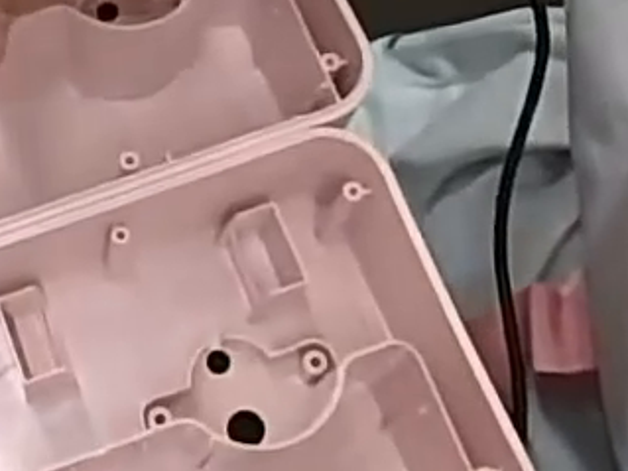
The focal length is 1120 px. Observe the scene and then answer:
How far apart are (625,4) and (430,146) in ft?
0.366

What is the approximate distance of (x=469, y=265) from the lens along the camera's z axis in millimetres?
415

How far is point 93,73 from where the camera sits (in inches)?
11.33

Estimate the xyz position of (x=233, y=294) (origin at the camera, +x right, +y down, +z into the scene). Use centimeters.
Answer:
(-2.0, 1.5, 27.7)

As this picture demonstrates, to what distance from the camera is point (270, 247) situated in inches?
11.08

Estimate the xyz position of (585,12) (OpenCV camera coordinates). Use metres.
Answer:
(0.076, -0.064, 0.350)

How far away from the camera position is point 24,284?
264 millimetres

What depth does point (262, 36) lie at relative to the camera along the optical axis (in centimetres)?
29.5

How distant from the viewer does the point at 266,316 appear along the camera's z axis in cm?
27.6

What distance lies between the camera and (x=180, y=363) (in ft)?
0.882

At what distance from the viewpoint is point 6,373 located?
0.842 feet

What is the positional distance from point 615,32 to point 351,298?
0.406ft

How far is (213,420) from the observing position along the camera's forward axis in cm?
26.6

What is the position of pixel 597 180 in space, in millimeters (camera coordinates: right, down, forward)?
(79, -16, 348)

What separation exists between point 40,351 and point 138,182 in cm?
5.0
